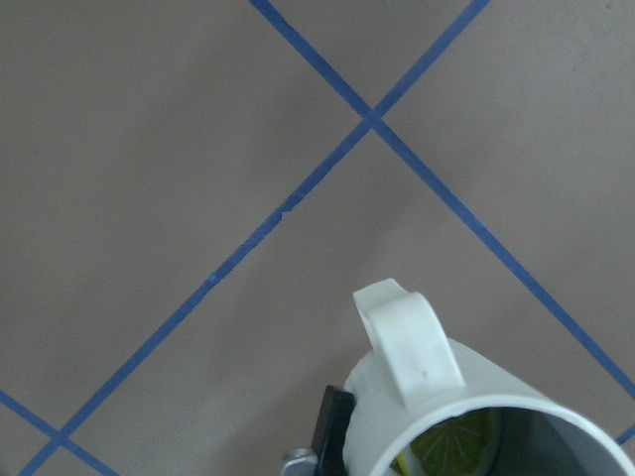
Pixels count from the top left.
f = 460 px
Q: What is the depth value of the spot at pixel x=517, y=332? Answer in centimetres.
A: 41.1 centimetres.
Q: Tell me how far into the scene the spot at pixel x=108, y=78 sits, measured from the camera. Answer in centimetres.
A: 34.7 centimetres.
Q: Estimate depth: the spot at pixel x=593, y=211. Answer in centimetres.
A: 38.8 centimetres.
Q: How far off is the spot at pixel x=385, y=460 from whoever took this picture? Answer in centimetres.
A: 15.1 centimetres.
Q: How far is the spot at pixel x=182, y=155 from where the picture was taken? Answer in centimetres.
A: 36.2 centimetres.
